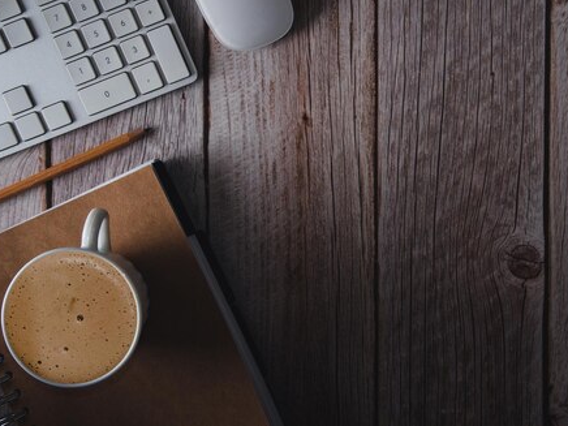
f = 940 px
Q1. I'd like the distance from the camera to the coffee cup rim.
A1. 21.3 in.

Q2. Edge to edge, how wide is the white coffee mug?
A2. 3.0 in.

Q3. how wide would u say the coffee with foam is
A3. 3.1 in.

